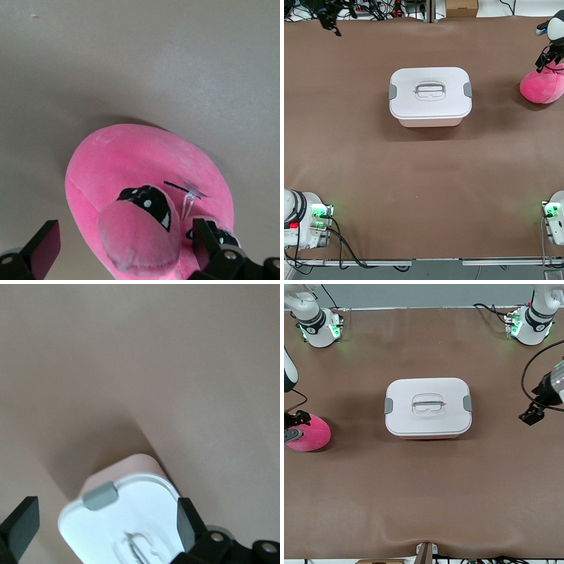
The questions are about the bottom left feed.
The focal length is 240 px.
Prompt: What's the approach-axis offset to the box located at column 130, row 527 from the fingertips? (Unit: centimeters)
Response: 25.7 cm

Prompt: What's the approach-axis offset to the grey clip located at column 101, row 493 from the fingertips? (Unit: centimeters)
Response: 23.4 cm

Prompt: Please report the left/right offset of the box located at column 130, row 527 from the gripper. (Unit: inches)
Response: 1.0 in to the right

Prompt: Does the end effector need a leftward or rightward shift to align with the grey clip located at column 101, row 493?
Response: Left

